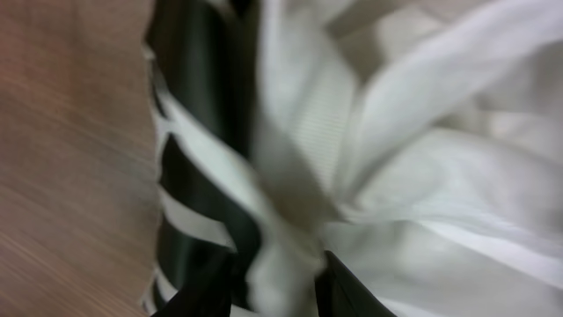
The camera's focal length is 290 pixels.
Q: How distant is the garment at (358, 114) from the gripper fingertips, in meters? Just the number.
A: 0.066
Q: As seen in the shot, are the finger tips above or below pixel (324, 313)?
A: above
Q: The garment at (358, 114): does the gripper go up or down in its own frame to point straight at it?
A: up
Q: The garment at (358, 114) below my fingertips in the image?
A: no
